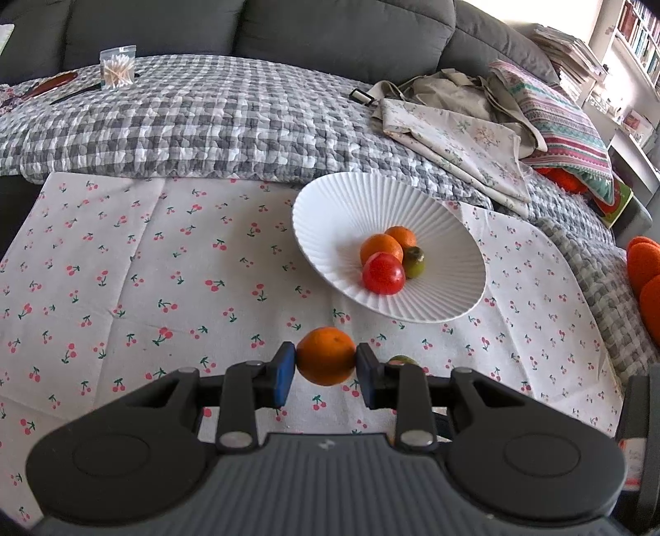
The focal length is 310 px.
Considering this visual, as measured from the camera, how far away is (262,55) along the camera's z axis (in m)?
0.638

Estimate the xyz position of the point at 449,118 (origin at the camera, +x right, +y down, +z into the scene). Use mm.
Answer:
(251, -320, 526)

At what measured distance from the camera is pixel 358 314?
27.3cm

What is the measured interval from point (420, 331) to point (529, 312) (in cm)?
18.1

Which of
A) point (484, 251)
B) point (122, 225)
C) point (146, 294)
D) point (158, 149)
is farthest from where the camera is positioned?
point (484, 251)

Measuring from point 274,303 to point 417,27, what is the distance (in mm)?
852

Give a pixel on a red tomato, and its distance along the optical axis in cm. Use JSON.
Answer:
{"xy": [383, 273], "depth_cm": 25.1}

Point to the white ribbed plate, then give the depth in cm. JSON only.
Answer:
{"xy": [330, 206], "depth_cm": 32.5}

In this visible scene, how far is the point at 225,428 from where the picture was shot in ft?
0.209

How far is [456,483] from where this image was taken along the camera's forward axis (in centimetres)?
4.5

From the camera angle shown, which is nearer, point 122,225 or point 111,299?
point 111,299

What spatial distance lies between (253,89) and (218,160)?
7.55 inches

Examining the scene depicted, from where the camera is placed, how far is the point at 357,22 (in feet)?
1.964

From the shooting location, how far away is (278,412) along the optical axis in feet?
0.662

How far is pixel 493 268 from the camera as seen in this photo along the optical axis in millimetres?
370

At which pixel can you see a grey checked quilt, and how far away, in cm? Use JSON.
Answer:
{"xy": [206, 115], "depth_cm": 33.5}

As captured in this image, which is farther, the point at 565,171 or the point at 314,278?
the point at 565,171

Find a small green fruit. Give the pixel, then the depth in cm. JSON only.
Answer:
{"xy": [413, 261], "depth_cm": 28.9}

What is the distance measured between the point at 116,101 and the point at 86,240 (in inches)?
9.27

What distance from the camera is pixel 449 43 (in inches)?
26.18

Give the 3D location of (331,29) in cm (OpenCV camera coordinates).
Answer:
(1.5, -64.3, 60.7)

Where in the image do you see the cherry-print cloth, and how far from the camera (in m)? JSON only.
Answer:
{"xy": [123, 268], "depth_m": 0.242}
